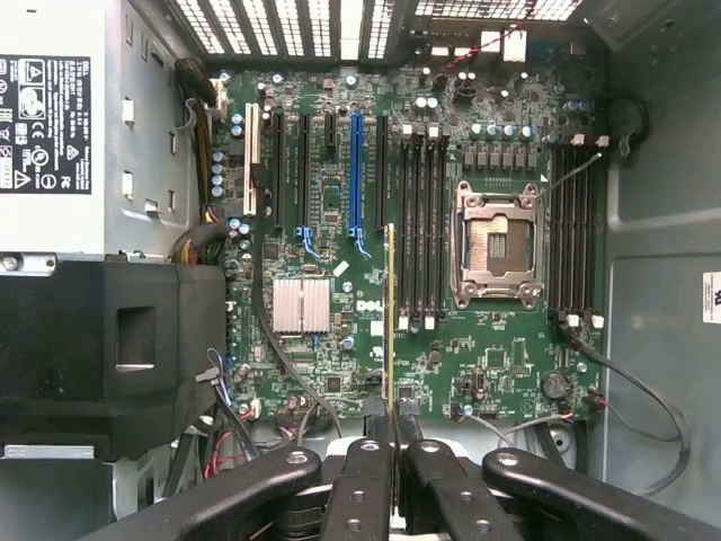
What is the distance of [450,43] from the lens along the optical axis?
0.34 m

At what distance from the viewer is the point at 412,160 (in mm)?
356

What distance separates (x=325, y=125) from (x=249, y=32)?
83mm

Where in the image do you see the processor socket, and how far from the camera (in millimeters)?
[495,241], 359 millimeters

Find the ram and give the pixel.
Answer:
(391,306)

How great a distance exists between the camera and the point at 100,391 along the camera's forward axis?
0.685 ft

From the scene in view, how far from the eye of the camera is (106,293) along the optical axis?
207mm

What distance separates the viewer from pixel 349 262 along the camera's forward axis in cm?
35.8

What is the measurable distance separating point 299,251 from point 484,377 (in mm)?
182

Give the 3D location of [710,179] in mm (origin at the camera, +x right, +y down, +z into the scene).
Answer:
(214, -59, 267)

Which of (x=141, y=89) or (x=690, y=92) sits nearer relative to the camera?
(x=141, y=89)

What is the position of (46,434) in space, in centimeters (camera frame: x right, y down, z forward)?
(-15.3, 7.7, 21.4)

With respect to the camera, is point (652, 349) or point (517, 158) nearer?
point (652, 349)

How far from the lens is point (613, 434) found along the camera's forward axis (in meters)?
0.36

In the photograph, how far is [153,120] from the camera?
0.868 ft

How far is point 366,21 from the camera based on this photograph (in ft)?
0.96

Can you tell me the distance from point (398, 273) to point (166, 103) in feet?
0.67

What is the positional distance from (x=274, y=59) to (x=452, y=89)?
144 millimetres
